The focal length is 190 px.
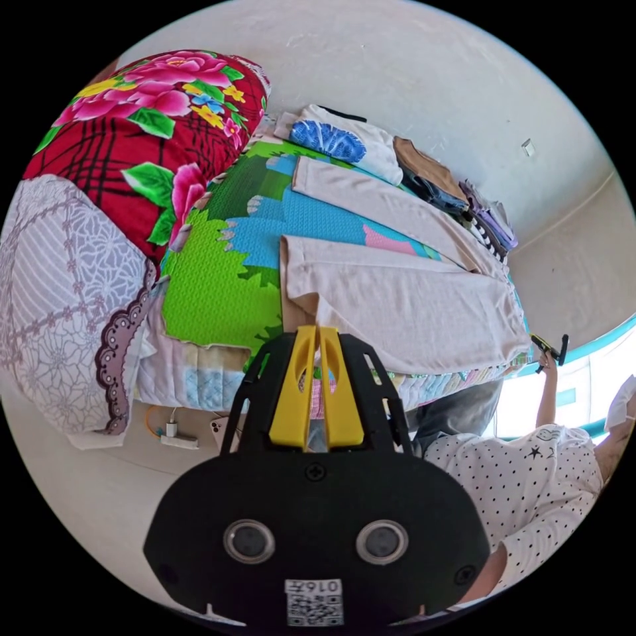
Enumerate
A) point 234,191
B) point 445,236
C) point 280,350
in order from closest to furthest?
point 280,350 < point 234,191 < point 445,236

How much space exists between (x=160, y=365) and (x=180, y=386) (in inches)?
1.29

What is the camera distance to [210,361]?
6.92 inches

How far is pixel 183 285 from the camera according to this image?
0.561 ft

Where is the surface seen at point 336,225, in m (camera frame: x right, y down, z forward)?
(0.028, -0.165, 0.291)

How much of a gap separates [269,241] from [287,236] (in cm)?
2.5

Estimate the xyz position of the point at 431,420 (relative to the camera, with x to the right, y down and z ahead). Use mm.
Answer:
(441, 382, 598)

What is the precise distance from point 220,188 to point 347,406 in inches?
13.23

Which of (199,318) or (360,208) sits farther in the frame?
(360,208)

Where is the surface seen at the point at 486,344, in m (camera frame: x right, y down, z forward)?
(0.416, 0.054, 0.351)

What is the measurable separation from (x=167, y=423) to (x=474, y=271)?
3.815ft

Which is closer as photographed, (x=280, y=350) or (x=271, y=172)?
(x=280, y=350)

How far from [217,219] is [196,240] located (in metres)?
0.044

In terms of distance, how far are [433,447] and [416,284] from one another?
507mm

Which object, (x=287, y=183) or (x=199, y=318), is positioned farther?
(x=287, y=183)

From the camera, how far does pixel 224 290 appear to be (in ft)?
0.618

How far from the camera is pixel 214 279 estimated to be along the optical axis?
18.6cm

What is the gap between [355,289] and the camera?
0.256 meters

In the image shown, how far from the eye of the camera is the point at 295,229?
0.830 ft

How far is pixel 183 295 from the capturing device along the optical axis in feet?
0.554

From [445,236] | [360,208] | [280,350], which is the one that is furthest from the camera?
[445,236]

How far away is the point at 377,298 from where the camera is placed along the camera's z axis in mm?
269

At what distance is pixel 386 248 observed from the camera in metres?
0.324
